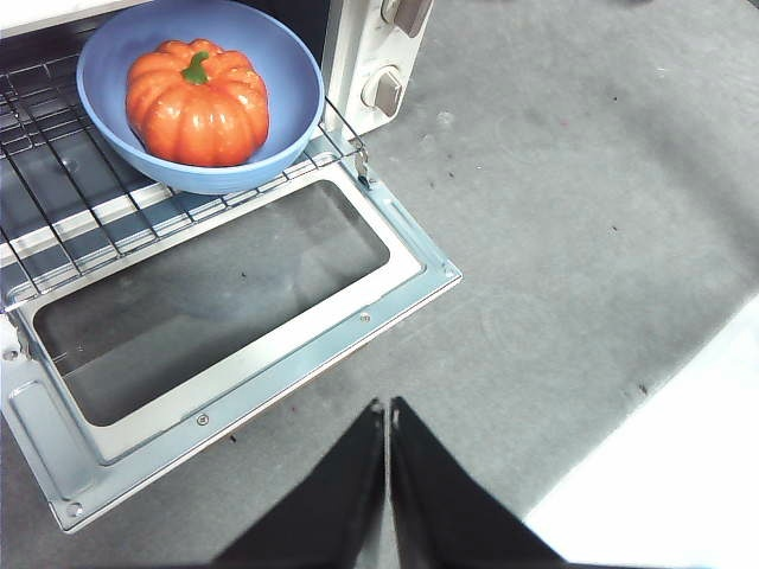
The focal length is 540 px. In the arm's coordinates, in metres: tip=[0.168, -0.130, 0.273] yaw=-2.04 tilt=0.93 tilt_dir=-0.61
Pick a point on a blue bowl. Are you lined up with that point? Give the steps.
Blue bowl: at (235, 26)
Where the gripper would land, going straight down: (318, 548)
Error right in the picture ≈ -0.081 m
Error up in the picture ≈ 0.294 m
Picture right, in the arm's axes = (cos(yaw), sin(yaw)) = (cos(-2.04), sin(-2.04)) = (-0.452, -0.892)
Picture up, in the arm's axes = (-sin(yaw), cos(yaw)) = (0.892, -0.452)
Move = error right × picture right + error up × picture up = -0.081 × (-0.452, -0.892) + 0.294 × (0.892, -0.452) = (0.299, -0.061) m
Target = tip + move = (0.168, -0.130) + (0.299, -0.061) = (0.467, -0.191) m
Length of the move = √(0.299² + (-0.061)²) = 0.305 m
Lined up (within 0.02 m)? 0.305 ≥ 0.02, so no
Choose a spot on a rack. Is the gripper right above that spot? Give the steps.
Rack: at (80, 210)
Where the gripper would land, going straight down: (318, 548)
Error right in the picture ≈ -0.180 m
Error up in the picture ≈ 0.206 m
Picture right, in the arm's axes = (cos(yaw), sin(yaw)) = (cos(-2.04), sin(-2.04)) = (-0.452, -0.892)
Picture up, in the arm's axes = (-sin(yaw), cos(yaw)) = (0.892, -0.452)
Move = error right × picture right + error up × picture up = -0.180 × (-0.452, -0.892) + 0.206 × (0.892, -0.452) = (0.265, 0.067) m
Target = tip + move = (0.168, -0.130) + (0.265, 0.067) = (0.433, -0.063) m
Length of the move = √(0.265² + 0.067²) = 0.273 m
Lined up (within 0.02 m)? 0.273 ≥ 0.02, so no
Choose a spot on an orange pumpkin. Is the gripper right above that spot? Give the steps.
Orange pumpkin: at (196, 95)
Where the gripper would land, going straight down: (318, 548)
Error right in the picture ≈ -0.091 m
Error up in the picture ≈ 0.210 m
Picture right, in the arm's axes = (cos(yaw), sin(yaw)) = (cos(-2.04), sin(-2.04)) = (-0.452, -0.892)
Picture up, in the arm's axes = (-sin(yaw), cos(yaw)) = (0.892, -0.452)
Move = error right × picture right + error up × picture up = -0.091 × (-0.452, -0.892) + 0.210 × (0.892, -0.452) = (0.228, -0.014) m
Target = tip + move = (0.168, -0.130) + (0.228, -0.014) = (0.396, -0.144) m
Length of the move = √(0.228² + (-0.014)²) = 0.228 m
Lined up (within 0.02 m)? 0.228 ≥ 0.02, so no
